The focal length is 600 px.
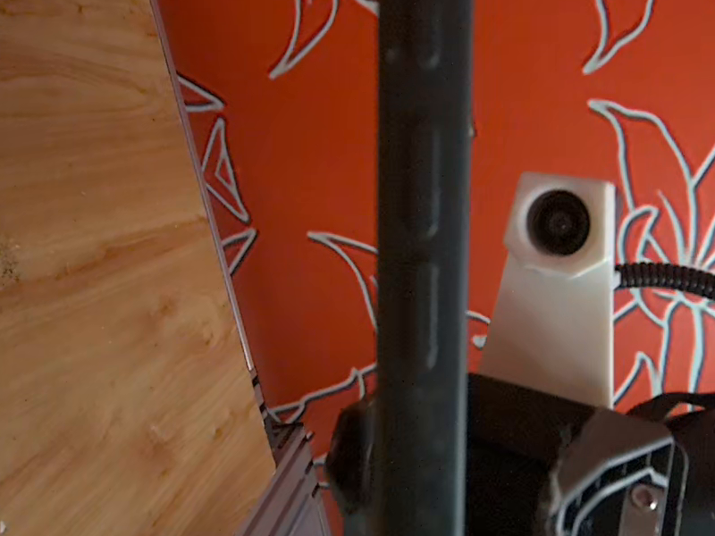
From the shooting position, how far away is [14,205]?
38.4 cm

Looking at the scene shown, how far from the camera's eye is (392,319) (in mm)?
65

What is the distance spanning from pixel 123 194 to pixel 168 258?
0.067 m

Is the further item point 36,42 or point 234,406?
point 234,406

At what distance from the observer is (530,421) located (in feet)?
0.632

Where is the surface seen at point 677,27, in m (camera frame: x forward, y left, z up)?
(0.526, -0.296, 0.208)

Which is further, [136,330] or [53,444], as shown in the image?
[136,330]

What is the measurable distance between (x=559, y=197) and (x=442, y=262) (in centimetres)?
15.6

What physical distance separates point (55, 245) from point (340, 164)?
0.305 metres

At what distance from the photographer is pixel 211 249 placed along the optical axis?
1.953 feet

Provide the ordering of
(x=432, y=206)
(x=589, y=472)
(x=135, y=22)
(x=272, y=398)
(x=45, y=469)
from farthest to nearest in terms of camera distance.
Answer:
(x=272, y=398), (x=135, y=22), (x=45, y=469), (x=589, y=472), (x=432, y=206)

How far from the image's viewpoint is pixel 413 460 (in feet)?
0.215

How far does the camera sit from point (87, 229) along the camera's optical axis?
44.0 centimetres

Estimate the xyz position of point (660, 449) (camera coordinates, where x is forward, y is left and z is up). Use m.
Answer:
(0.166, -0.086, -0.048)

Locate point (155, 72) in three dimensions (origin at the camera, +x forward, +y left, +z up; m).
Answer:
(0.546, 0.178, 0.164)

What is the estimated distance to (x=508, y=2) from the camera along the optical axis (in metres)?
0.559

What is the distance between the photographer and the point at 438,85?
60 millimetres

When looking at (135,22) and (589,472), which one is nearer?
(589,472)

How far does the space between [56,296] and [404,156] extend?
1.304ft

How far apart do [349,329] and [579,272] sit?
49.8cm

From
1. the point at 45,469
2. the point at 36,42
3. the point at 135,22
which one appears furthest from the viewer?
the point at 135,22

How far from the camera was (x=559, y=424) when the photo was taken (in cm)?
18.9
